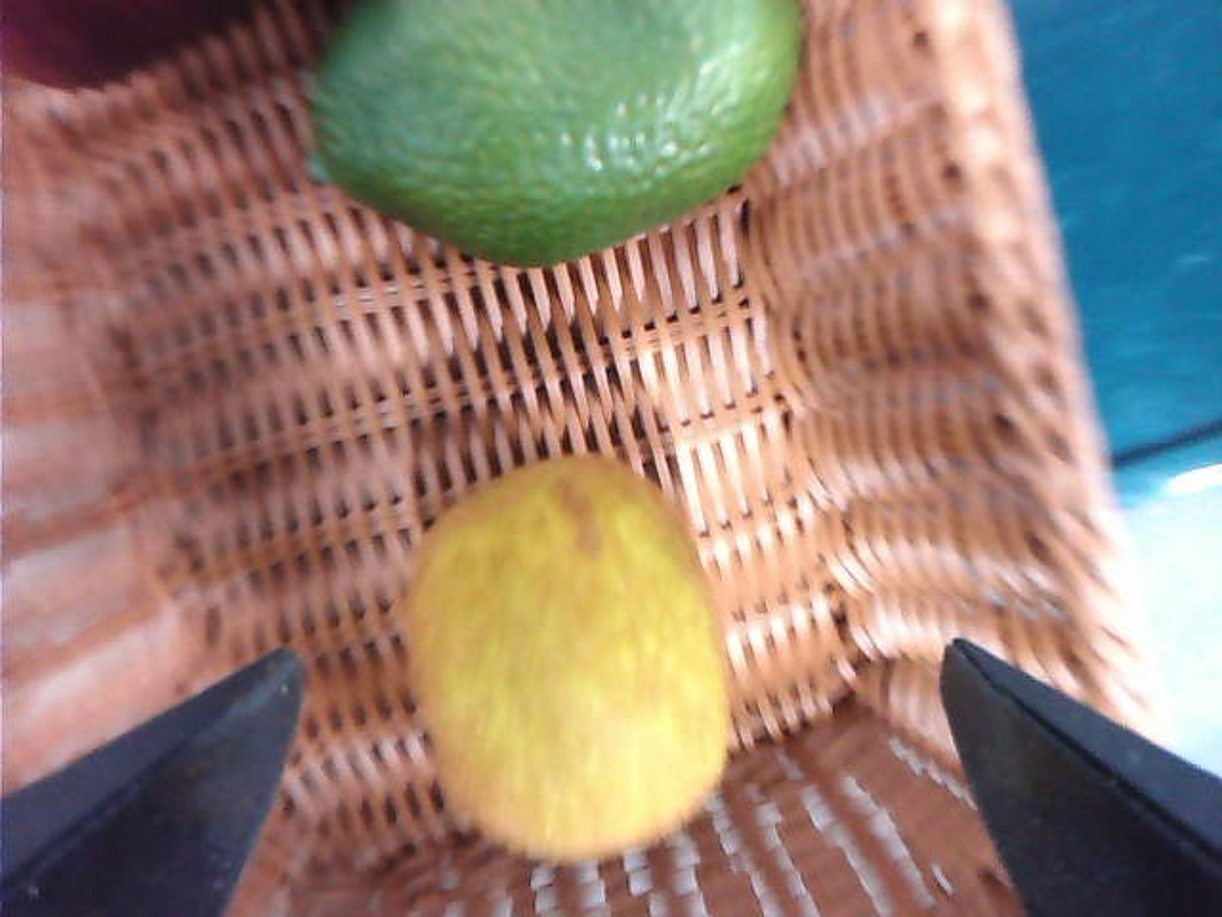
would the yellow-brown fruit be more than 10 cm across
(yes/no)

no

